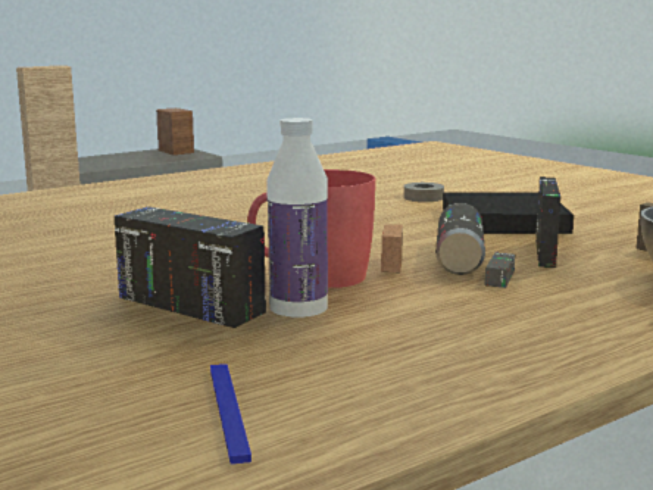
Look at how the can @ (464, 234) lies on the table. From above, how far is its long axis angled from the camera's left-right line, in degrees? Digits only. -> 81
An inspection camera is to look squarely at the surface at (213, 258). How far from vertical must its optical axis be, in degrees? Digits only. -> 90
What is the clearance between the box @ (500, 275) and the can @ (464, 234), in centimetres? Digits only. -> 0.7
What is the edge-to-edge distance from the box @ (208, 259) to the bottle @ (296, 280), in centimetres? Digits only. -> 0.8
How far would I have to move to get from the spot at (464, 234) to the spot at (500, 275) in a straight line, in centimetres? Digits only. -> 6.1
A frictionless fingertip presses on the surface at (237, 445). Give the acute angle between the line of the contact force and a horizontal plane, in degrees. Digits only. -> 89
